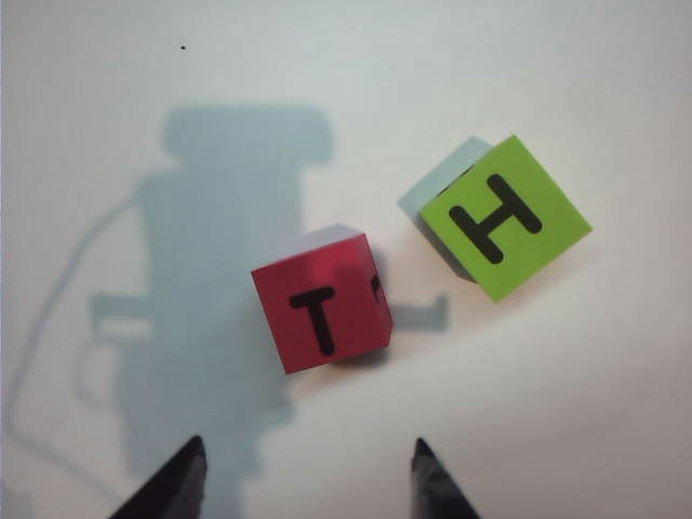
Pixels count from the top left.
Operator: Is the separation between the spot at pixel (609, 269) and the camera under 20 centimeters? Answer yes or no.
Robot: no
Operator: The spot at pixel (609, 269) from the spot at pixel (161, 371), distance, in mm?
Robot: approximately 251 millimeters
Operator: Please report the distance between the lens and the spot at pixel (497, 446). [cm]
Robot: approximately 26.8 centimeters
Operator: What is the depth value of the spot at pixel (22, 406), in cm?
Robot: approximately 30.1 centimeters
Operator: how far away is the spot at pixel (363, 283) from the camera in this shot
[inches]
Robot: approximately 8.5 inches
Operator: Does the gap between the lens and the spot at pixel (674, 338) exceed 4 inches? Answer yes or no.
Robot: yes
